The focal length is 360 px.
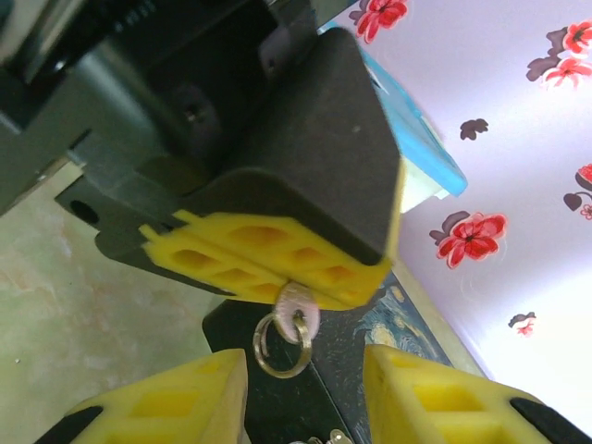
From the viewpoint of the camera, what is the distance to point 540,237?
1.778ft

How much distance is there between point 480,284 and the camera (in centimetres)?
59.2

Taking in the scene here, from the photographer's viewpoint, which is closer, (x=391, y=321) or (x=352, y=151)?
(x=352, y=151)

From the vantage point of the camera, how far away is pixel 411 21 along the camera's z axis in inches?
23.96

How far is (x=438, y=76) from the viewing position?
23.39 inches

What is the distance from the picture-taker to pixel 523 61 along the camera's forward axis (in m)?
0.532

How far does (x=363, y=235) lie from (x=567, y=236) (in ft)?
1.964

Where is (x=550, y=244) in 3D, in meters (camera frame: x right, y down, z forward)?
(0.379, 0.033, 0.536)

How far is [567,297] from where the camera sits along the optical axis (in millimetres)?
531

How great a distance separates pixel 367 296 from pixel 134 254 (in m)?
0.054

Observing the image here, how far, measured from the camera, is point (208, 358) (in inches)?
3.37

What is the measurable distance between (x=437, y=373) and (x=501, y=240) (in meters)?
0.577

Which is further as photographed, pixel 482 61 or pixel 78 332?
pixel 482 61

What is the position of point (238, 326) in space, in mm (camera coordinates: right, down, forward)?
(-43, 74, 256)

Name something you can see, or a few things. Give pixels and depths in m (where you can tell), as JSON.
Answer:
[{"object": "key", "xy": [301, 310], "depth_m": 0.083}, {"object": "wire ring", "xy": [277, 347]}]

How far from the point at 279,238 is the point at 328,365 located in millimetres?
182

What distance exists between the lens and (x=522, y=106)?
53.8cm
